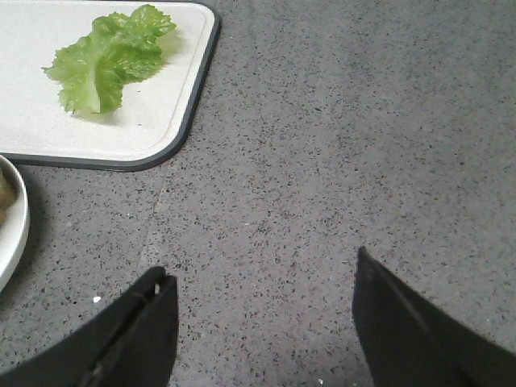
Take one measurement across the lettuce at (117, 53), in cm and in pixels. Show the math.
Actual size ≈ 13.8 cm
Edges: (60, 101), (164, 15)
Apparent size = sqrt((164 - 60)^2 + (101 - 15)^2) = 135 px
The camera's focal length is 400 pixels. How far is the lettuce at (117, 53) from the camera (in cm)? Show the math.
Depth = focal length * actual size / apparent size = 400 * 13.8 / 135 = 40.9 cm
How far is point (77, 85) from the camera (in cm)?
36.1
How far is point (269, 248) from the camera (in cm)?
28.2
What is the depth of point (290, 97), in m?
0.376
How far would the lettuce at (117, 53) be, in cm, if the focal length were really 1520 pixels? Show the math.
Depth = focal length * actual size / apparent size = 1520 * 13.8 / 135 = 155.4 cm
